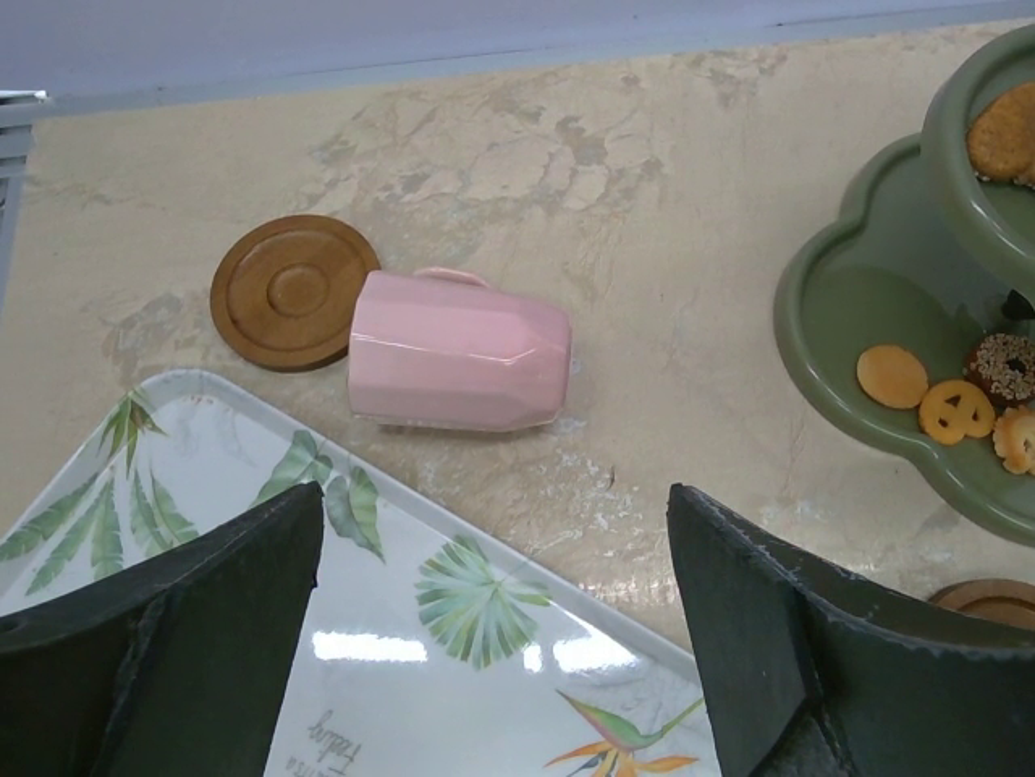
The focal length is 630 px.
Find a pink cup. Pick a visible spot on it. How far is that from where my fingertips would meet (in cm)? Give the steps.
Where the fingertips would meet: at (492, 498), depth: about 14.8 cm
Pink cup: at (450, 352), depth: about 31.3 cm
Forward = object depth - fingertip depth = 31.3 - 14.8 = 16.5 cm
Right of the fingertips: about -3.0 cm
Down from the fingertips: about -4.5 cm
Distance = sqrt(forward^2 + right^2 + down^2) = sqrt(16.5^2 + (-3.0)^2 + (-4.5)^2) = 17.4 cm
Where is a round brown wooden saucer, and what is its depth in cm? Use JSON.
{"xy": [288, 279], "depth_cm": 40.7}
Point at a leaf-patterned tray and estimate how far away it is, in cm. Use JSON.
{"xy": [450, 659], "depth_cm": 33.0}
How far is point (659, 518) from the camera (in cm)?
36.2
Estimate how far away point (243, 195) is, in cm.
43.8
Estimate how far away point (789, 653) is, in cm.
8.2
